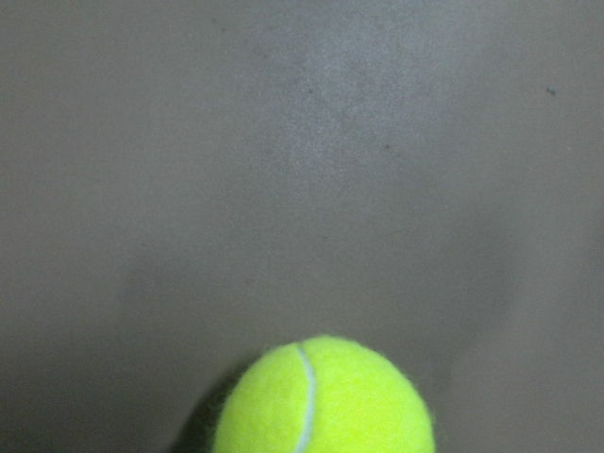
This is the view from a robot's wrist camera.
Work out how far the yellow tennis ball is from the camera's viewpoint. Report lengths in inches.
Approx. 4.8 in.
